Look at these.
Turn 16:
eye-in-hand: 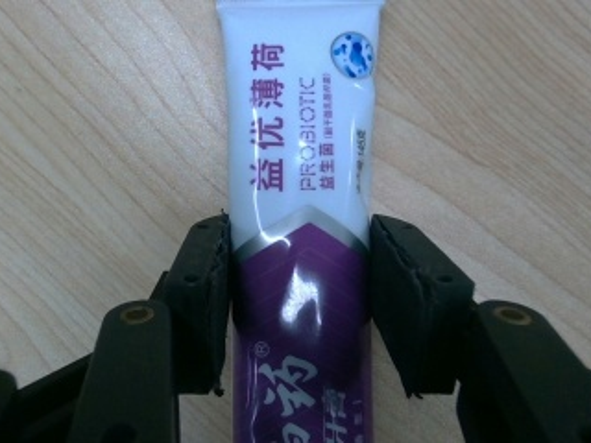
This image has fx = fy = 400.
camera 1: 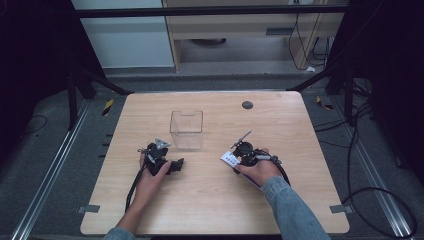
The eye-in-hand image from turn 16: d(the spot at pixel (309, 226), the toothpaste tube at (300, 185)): 1 centimetre.
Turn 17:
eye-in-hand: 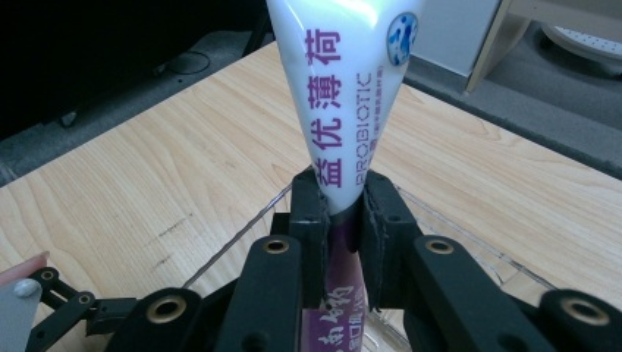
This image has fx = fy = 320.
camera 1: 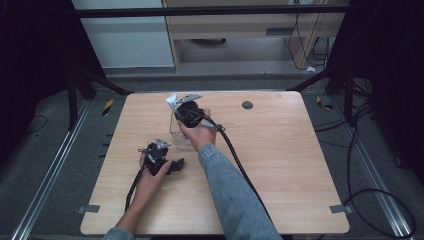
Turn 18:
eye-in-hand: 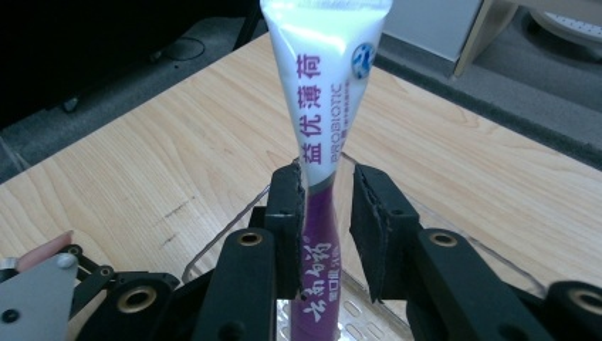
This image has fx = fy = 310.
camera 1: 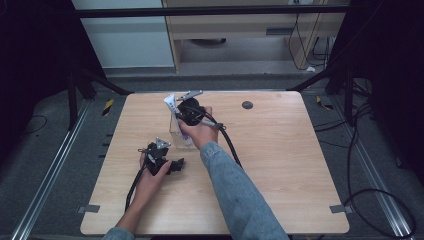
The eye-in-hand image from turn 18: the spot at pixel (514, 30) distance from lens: 149 centimetres.
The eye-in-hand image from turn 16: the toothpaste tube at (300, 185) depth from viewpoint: 9 centimetres.
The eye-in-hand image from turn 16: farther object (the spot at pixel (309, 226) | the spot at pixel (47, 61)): The spot at pixel (47, 61).
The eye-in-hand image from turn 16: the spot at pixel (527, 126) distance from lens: 12 centimetres.
